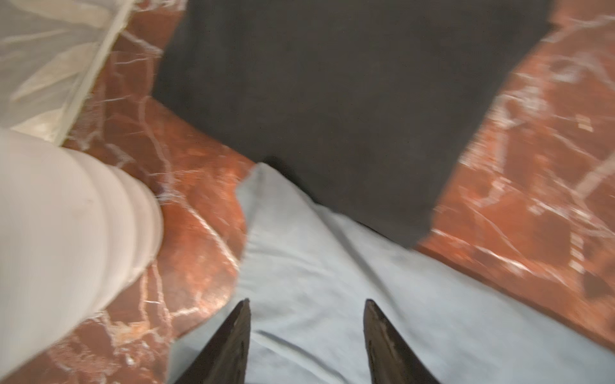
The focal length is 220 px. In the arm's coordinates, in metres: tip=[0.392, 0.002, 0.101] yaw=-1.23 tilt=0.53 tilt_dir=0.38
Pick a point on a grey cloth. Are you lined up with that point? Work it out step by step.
Grey cloth: at (317, 264)
Going straight down, the gripper lands at: (306, 266)
Gap right in the image ≈ 0.009 m
Gap up in the image ≈ 0.001 m
Image right, in the arm's axes = (cos(yaw), sin(yaw)) = (cos(-1.23), sin(-1.23)) = (0.334, -0.942)
Image up, in the arm's axes = (-sin(yaw), cos(yaw)) = (0.942, 0.334)
Move = gap right · image right + gap up · image up = 0.009 · (0.334, -0.942) + 0.001 · (0.942, 0.334) = (0.004, -0.008) m
Target = tip + move = (0.392, 0.002) + (0.004, -0.008) = (0.396, -0.006) m
Length of the move = √(0.004² + (-0.008)²) = 0.009 m
Lined up (within 0.02 m)? 0.009 < 0.02, so yes
